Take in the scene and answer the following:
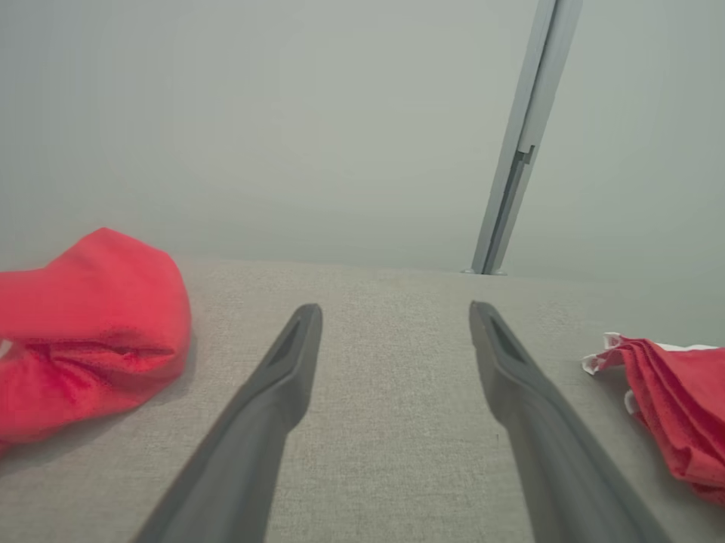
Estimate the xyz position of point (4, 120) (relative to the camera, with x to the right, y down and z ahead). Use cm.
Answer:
(-54.6, -23.2, 60.5)

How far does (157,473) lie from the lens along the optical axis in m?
0.20

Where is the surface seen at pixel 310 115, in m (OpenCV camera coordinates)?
(-0.082, -0.253, 0.626)

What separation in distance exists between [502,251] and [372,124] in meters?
0.37

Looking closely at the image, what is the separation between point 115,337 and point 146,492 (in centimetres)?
8.6

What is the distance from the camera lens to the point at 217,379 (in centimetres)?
26.2

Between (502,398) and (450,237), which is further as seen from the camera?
(450,237)

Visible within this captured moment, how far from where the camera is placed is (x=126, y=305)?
23.3cm

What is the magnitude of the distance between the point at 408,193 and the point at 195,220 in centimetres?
38.6

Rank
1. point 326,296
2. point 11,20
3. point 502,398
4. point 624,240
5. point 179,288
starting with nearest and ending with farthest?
1. point 502,398
2. point 179,288
3. point 326,296
4. point 11,20
5. point 624,240

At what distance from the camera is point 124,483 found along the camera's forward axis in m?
0.20

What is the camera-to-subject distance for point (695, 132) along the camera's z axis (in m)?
0.65

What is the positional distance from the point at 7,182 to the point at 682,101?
1.18 meters

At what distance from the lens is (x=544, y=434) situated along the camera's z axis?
0.06 meters

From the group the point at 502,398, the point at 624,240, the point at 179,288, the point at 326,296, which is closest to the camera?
the point at 502,398

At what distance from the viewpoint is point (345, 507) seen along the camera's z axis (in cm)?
18.7

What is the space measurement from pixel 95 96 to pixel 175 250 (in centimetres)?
26.2

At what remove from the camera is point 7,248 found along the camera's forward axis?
2.299ft

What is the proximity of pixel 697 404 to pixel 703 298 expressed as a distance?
15.70 inches

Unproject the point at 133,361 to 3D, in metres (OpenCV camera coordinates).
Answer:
(-0.133, 0.053, 0.226)

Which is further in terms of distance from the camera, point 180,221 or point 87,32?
point 180,221

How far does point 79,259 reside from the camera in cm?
27.6

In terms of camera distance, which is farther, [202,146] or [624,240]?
[624,240]
